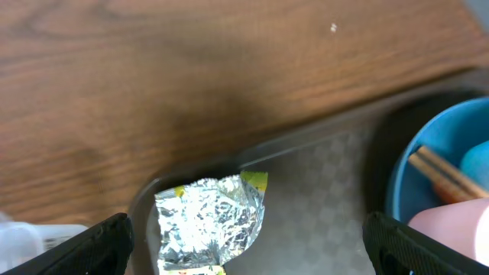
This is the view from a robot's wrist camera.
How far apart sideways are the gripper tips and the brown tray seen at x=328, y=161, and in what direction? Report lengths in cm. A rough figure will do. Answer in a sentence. The off-center distance of the brown tray seen at x=328, y=161 from the gripper centerline is 8 cm right.
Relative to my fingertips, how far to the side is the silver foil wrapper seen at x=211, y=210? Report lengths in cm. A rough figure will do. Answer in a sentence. Measured left/right from the fingertips, the silver foil wrapper seen at x=211, y=210 sits 3 cm left.
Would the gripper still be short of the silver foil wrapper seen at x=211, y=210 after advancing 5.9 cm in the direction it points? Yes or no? yes
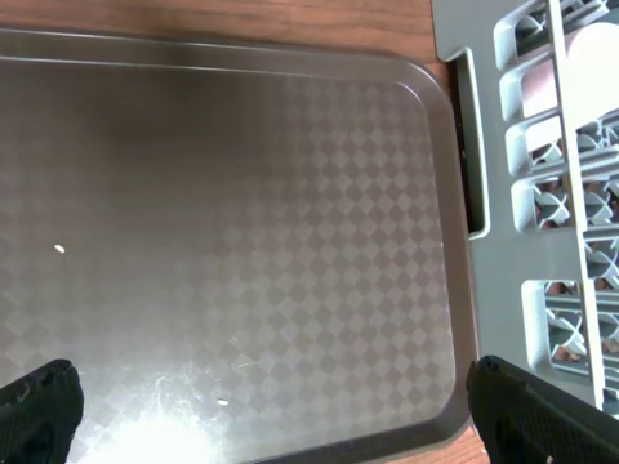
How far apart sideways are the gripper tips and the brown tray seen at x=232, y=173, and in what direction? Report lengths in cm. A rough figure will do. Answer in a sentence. The off-center distance of the brown tray seen at x=232, y=173 from the gripper centerline is 3 cm left.
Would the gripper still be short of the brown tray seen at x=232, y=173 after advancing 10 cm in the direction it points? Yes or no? yes
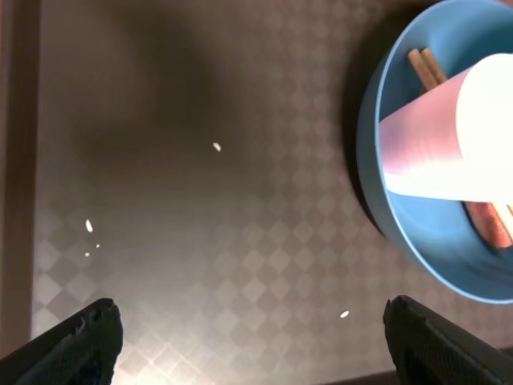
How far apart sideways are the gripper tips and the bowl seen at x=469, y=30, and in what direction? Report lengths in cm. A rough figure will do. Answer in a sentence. The off-center distance of the bowl seen at x=469, y=30 from the gripper centerline is 16 cm right.
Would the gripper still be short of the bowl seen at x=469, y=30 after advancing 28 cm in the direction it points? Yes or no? no
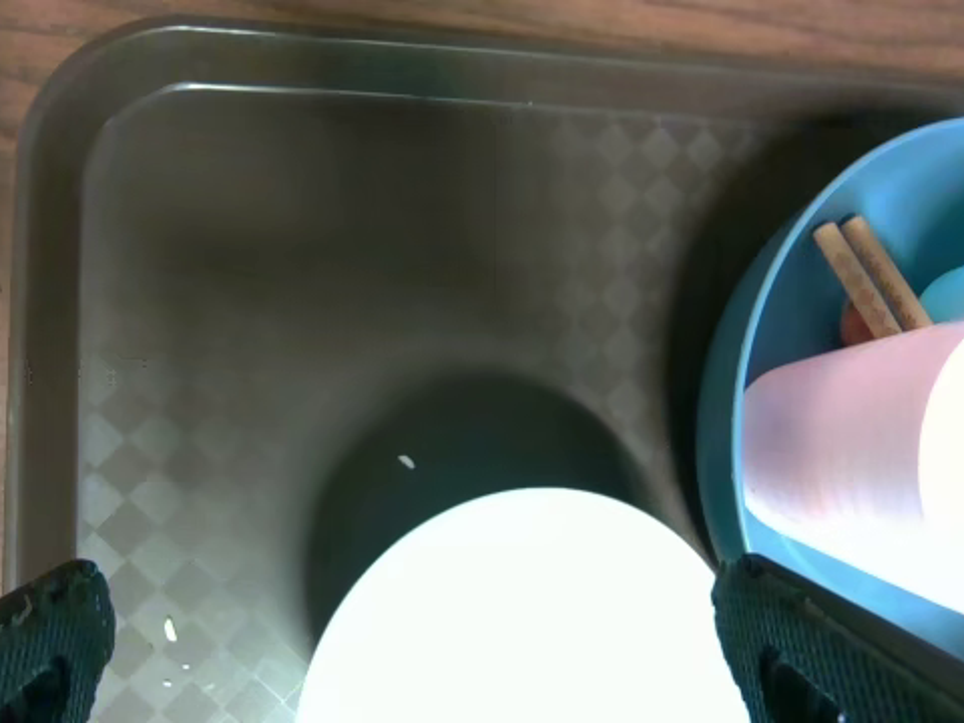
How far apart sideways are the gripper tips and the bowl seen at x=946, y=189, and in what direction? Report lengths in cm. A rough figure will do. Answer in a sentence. The off-center distance of the bowl seen at x=946, y=189 from the gripper centerline is 18 cm right.
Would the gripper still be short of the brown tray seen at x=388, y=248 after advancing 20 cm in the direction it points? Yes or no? no
